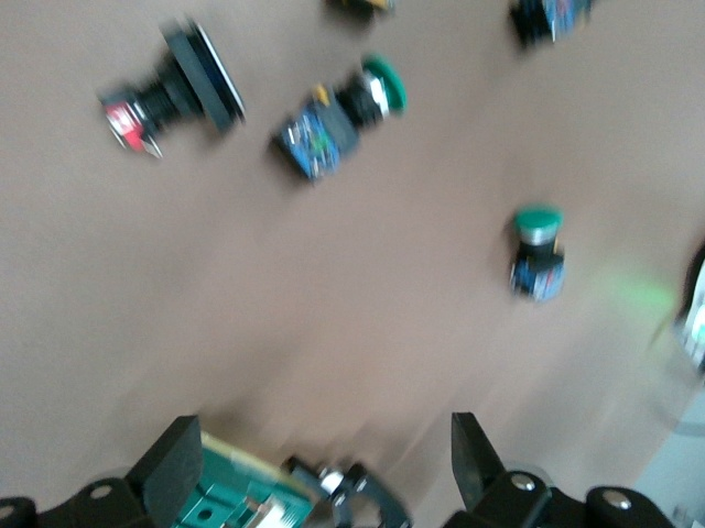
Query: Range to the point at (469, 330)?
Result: Roughly 0.380 m.
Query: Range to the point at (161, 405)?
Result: Roughly 0.275 m.
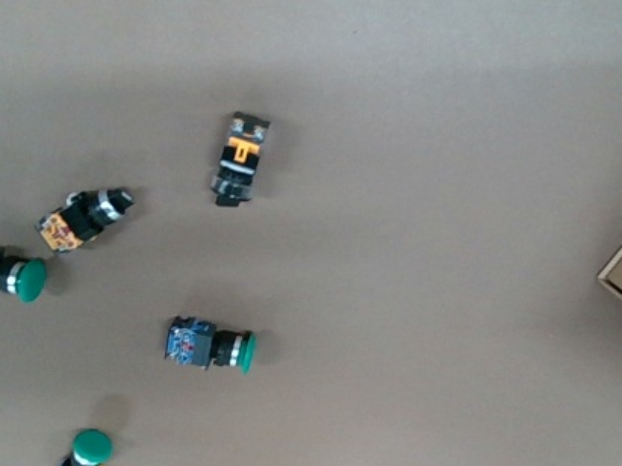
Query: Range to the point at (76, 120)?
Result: Roughly 0.500 m.
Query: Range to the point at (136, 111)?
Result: Roughly 0.497 m.
